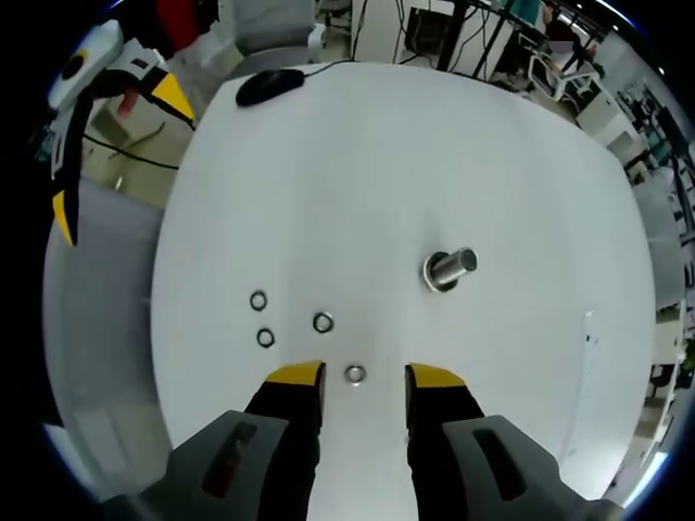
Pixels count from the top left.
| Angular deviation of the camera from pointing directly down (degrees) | 14° |
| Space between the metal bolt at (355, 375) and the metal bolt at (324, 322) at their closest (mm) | 36 millimeters |
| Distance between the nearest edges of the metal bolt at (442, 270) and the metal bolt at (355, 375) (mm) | 90 millimeters |
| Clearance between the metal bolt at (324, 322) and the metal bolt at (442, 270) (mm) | 86 millimeters |
